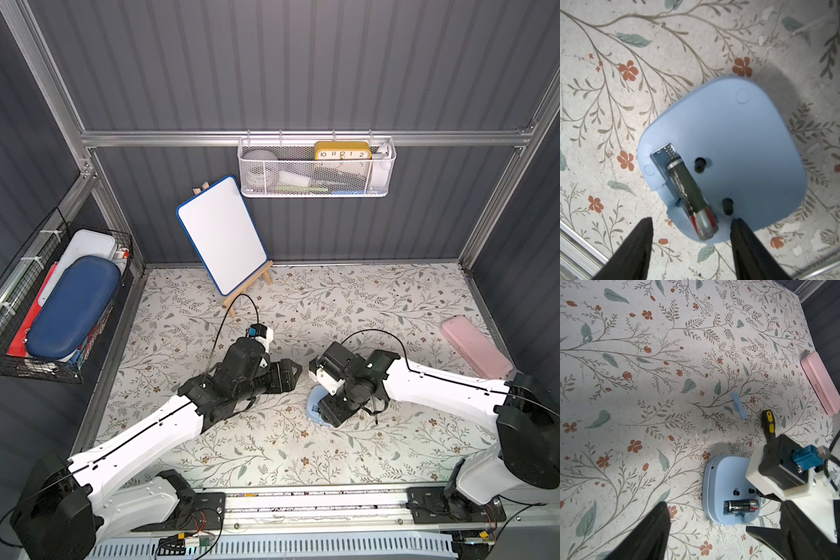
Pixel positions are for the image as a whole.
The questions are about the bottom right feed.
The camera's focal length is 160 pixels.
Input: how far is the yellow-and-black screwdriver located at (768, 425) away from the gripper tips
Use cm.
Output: 25.8 centimetres.
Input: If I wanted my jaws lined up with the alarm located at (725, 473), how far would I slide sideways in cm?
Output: 0.3 centimetres to the right.
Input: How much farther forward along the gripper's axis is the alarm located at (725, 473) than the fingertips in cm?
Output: 10.4 centimetres.
